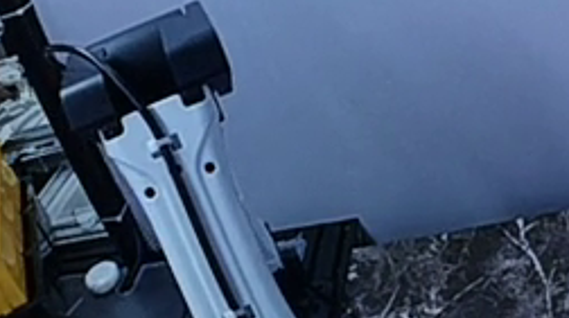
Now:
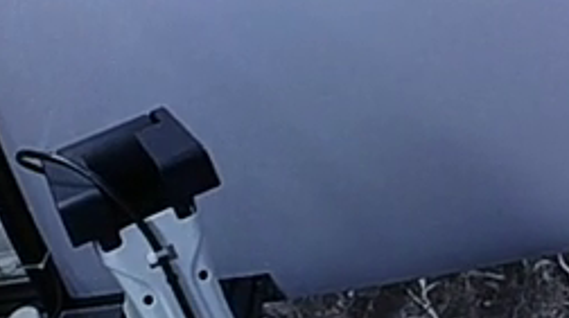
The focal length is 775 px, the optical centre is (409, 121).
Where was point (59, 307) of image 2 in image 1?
[139, 261]
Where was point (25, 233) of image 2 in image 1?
[102, 185]
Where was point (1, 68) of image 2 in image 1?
[69, 11]
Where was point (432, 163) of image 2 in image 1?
[528, 95]
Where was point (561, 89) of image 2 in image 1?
out of view
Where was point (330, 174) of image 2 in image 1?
[420, 110]
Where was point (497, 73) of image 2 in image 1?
out of view
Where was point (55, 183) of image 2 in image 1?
moved
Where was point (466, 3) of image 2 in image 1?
out of view
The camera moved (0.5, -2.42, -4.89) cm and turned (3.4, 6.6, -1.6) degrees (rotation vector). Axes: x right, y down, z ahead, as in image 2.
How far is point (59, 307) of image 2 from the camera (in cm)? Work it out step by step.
In image 1: (139, 261)
Lens distortion: too large to triangulate
Depth by eye ≈ 92.4 cm
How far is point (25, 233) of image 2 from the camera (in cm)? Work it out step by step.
In image 1: (102, 185)
Lens distortion: too large to triangulate
Depth by eye ≈ 88.9 cm
